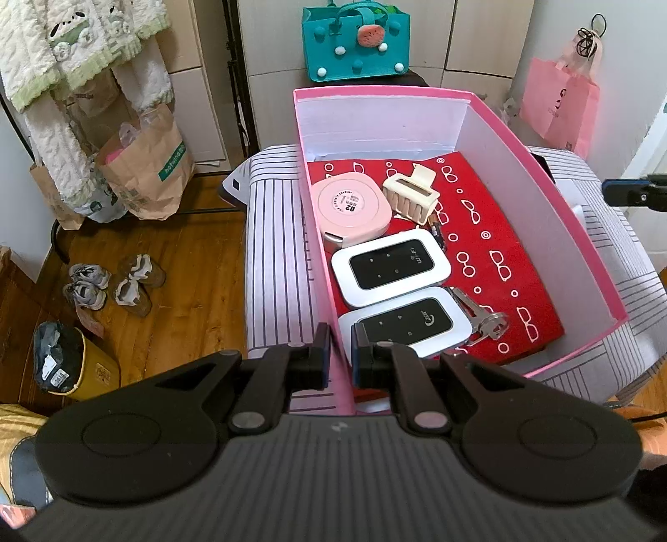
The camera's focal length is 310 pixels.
Q: Quick one: depth of the pink bag @ (558, 104)? In cm, please.
A: 74.9 cm
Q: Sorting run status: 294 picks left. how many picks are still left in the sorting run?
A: There are 294 picks left.
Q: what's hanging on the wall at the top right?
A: a pink bag
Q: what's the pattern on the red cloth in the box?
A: It has white outlines of eyeglasses along with small dots and circles.
Q: How far does the camera sit from the pink box @ (521, 167)? In cm, please.
A: 25.7 cm
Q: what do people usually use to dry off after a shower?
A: a towel
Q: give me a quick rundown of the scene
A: A gripper is reaching over an open pink-edged box with a red cloth inside, holding a round-cornered pink case, a cream hair claw clip, two white cases with black tops and some keys. The box sits on a striped surface in a room with a wooden floor. Shoes, paper bags and hanging clothes are on the left, and there's a teal bag at the back and a pink bag hanging on the right.
